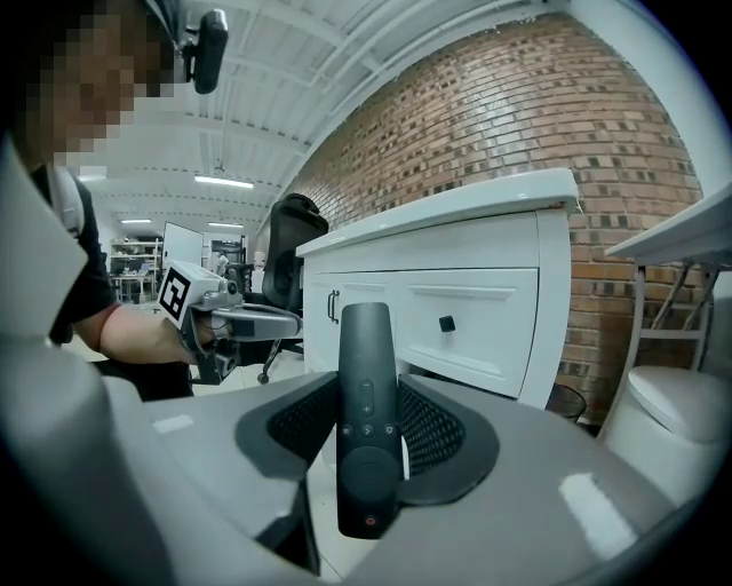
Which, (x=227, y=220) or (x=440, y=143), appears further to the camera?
(x=227, y=220)

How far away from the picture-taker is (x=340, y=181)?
4.771 feet

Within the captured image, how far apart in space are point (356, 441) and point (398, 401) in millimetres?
35

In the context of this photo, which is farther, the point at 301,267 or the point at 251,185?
the point at 251,185

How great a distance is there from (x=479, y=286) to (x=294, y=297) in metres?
0.998

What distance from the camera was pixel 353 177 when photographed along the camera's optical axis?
1.291 metres

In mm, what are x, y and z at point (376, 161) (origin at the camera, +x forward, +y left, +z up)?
(1077, -69, 926)

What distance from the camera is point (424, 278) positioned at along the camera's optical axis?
35.6 cm

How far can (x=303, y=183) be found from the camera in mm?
2227

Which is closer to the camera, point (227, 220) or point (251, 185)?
point (251, 185)

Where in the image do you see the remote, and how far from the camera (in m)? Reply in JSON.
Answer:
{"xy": [366, 413], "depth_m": 0.089}

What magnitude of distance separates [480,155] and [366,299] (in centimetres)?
82.7

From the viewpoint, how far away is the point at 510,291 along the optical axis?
9.05 inches

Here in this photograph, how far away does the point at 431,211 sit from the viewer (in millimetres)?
300

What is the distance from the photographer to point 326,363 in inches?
29.26

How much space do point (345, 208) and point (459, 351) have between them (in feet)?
4.585

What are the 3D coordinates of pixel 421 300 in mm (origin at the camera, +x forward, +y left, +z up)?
(368, -119, -23)

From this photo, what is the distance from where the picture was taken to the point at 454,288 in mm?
307
